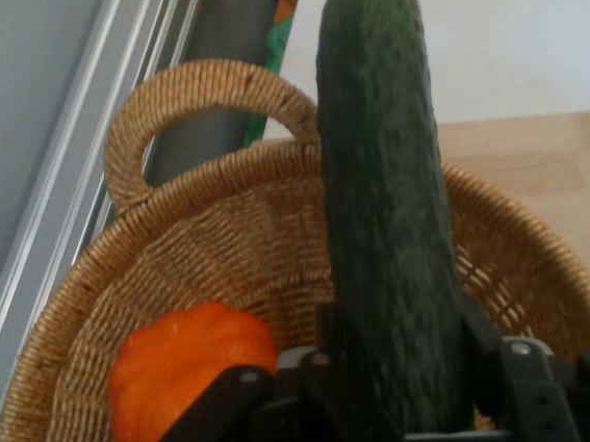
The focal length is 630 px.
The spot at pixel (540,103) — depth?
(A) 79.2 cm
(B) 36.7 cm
B
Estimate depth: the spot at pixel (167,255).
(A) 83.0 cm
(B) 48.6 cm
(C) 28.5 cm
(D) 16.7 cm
C
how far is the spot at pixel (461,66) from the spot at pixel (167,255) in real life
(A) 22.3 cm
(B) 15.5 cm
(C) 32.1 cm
A
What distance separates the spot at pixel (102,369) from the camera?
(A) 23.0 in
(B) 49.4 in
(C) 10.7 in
C
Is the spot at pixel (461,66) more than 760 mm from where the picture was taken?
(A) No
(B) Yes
A
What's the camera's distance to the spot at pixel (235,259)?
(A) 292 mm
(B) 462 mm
A
